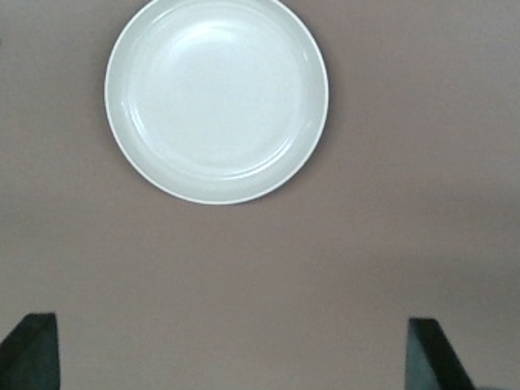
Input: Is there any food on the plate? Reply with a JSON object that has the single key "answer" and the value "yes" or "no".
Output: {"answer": "no"}
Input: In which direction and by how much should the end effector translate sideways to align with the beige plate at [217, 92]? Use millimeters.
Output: Estimate: 40 mm to the left.
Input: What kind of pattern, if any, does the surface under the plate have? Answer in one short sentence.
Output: The surface is plain, with no printed pattern.
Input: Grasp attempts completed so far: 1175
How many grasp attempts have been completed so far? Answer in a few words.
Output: 1175 grasp attempts
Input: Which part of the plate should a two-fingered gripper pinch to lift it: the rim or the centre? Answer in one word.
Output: Rim
